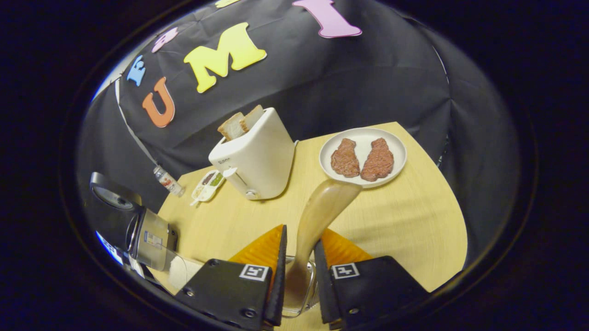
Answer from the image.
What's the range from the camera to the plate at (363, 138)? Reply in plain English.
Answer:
Looks like 0.360 m.
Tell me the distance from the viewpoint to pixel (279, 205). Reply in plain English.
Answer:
Close to 0.312 m.
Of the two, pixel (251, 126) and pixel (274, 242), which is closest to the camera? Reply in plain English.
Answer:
It looks like pixel (274, 242) is nearer.
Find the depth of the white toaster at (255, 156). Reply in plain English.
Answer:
I'd estimate 0.267 m.
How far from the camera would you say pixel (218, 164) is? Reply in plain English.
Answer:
That's 0.272 m.
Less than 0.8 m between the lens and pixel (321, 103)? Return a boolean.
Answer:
True
